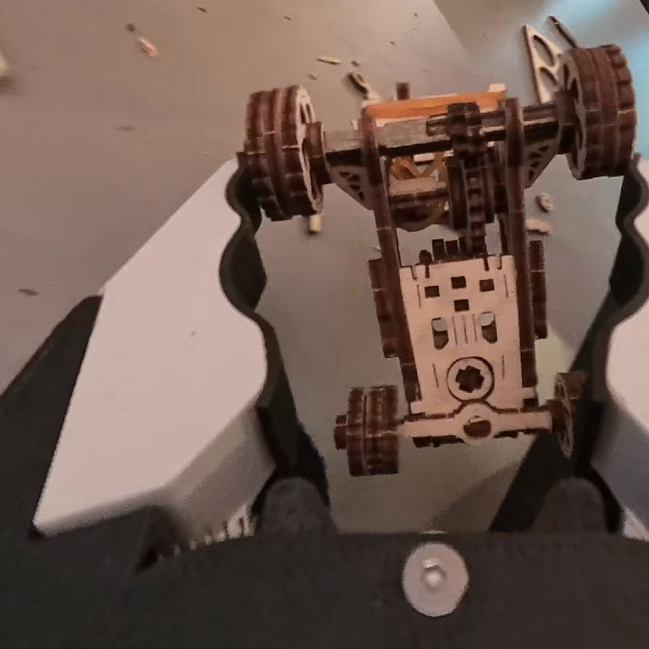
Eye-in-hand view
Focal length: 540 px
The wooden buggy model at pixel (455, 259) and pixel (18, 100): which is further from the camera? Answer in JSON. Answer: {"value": "pixel (18, 100)"}
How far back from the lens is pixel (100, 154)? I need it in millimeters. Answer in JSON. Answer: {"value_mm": 186}
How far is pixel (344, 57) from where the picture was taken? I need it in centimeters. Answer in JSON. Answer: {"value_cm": 25.8}
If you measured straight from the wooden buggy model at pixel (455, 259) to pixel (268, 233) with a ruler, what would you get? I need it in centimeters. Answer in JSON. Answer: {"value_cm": 9.5}
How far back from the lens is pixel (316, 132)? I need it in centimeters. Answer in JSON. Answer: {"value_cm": 12.4}
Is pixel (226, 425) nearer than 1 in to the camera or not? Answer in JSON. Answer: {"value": false}
